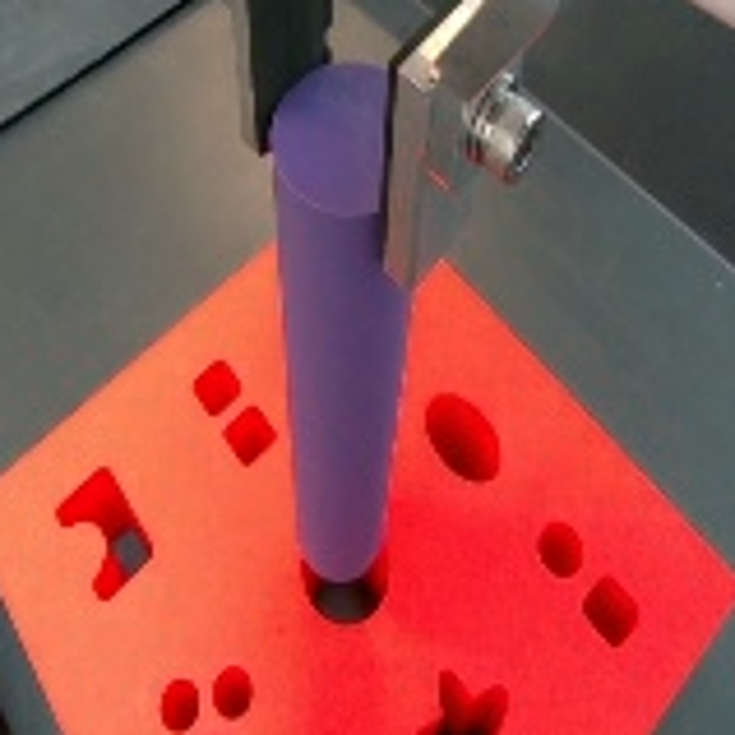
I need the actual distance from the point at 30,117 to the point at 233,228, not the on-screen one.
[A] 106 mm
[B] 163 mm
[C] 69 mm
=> [B] 163 mm
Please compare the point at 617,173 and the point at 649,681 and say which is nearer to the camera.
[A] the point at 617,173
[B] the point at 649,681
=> [B] the point at 649,681
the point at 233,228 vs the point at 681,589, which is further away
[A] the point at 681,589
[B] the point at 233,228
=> [B] the point at 233,228
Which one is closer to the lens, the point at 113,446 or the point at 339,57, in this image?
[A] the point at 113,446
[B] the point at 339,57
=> [A] the point at 113,446
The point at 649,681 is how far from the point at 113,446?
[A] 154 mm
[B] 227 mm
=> [B] 227 mm
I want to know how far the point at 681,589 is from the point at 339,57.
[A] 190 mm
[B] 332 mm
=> [B] 332 mm
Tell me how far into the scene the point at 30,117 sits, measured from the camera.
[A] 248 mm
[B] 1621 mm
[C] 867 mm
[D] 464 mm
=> [D] 464 mm
